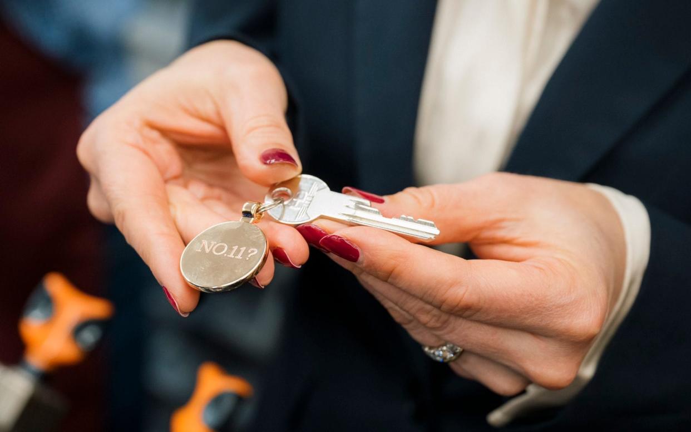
Operator: Give me the depth of the silver key located at (337, 209). Reply in plain English.
Robot: The silver key located at (337, 209) sits about 22.3 centimeters away.
Operator: How far into the scene is the keychain loop located at (257, 210), counting from the camera? Reply in plain English.
Robot: Depth: 23.0 centimeters.
Operator: Need depth of the spot at (253, 6) from the camera. Reply in plain English.
Robot: That's 29.9 centimeters.
Operator: Could you estimate how far the ring located at (443, 352) is from the camera? Reply in plain English.
Robot: Approximately 24.1 centimeters.
